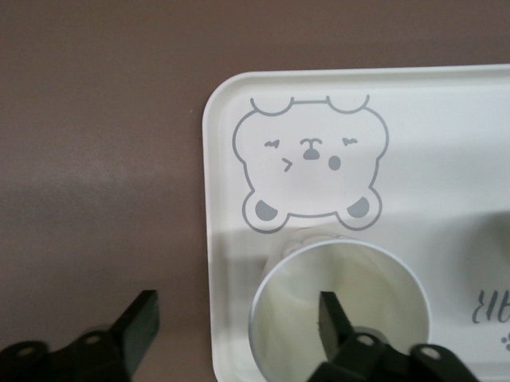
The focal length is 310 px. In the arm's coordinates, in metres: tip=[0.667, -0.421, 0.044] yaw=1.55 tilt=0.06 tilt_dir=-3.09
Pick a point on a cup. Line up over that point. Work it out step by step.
Cup: pixel (379, 292)
Spot straight below the gripper: (242, 283)
Error right in the image: about 0.077 m
Error up in the image: about 0.007 m, after correcting for the viewing angle (in raw pixels, the point is below the landing spot)
Image right, in the arm's axes = (cos(yaw), sin(yaw)) = (cos(1.55), sin(1.55)) = (0.021, 1.000)
Image up, in the arm's axes = (-sin(yaw), cos(yaw)) = (-1.000, 0.021)
Move = error right * image right + error up * image up = 0.077 * (0.021, 1.000) + 0.007 * (-1.000, 0.021) = (-0.005, 0.077) m
Target = tip + move = (0.667, -0.421) + (-0.005, 0.077) = (0.662, -0.344) m
Distance to move = sqrt((-0.005)^2 + 0.077^2) = 0.077 m
Lined up before moving (within 0.02 m)? 0.077 >= 0.02, so no
